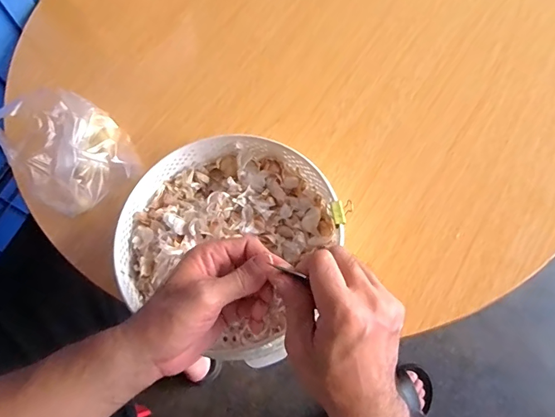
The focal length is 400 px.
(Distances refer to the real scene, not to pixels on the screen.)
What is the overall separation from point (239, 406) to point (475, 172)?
2.252 ft

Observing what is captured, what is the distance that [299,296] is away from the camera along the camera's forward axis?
291 millimetres

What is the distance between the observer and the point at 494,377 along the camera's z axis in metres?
0.873

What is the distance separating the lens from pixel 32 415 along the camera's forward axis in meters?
0.292

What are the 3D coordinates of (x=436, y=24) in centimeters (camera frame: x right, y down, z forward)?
(23.6, -27.3, 58.8)

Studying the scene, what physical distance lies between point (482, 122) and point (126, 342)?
1.593ft

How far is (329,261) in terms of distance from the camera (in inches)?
11.09

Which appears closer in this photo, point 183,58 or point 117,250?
point 117,250

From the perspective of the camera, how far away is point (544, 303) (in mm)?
932

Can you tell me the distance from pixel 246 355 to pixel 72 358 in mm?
176

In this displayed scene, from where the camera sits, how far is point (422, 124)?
0.520 meters

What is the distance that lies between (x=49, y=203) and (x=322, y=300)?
392mm

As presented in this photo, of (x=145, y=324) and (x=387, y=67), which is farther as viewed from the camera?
(x=387, y=67)

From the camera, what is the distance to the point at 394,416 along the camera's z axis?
0.290 m

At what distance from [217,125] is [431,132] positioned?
0.283 meters

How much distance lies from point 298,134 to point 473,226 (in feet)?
0.789

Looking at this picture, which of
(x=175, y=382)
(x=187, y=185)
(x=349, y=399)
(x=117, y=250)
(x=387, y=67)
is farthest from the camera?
(x=175, y=382)

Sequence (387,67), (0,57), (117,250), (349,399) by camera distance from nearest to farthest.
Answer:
(349,399) → (117,250) → (387,67) → (0,57)

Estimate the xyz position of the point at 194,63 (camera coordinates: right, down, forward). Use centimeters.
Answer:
(-12.5, -21.8, 59.6)

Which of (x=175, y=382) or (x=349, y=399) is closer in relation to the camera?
(x=349, y=399)

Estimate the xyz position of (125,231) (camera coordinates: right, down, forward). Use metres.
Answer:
(-0.167, 0.025, 0.440)

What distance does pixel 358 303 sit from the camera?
274 mm

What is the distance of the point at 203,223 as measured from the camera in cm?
44.4
